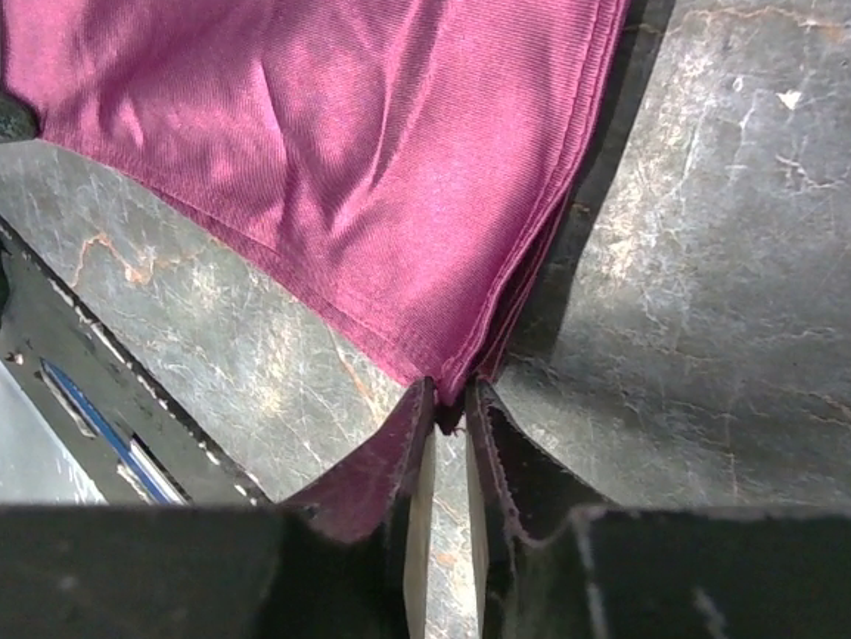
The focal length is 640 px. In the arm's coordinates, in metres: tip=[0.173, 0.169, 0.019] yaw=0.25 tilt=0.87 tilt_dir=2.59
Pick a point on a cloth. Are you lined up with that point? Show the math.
Cloth: pixel (344, 104)
Going straight down, the gripper lands at: (485, 374)
Error right in the picture ≈ -0.043 m
Error up in the picture ≈ 0.065 m
Picture right, in the arm's axes = (cos(yaw), sin(yaw)) = (cos(0.25), sin(0.25)) = (0.969, 0.247)
Picture up, in the arm's axes = (-sin(yaw), cos(yaw)) = (-0.247, 0.969)
Move = error right × picture right + error up × picture up = -0.043 × (0.969, 0.247) + 0.065 × (-0.247, 0.969) = (-0.058, 0.052) m
New position = tip + move = (0.173, 0.169) + (-0.058, 0.052) = (0.115, 0.221) m
Length of the move = √((-0.058)² + 0.052²) = 0.078 m
Lined up (within 0.02 m)? 0.078 ≥ 0.02, so no
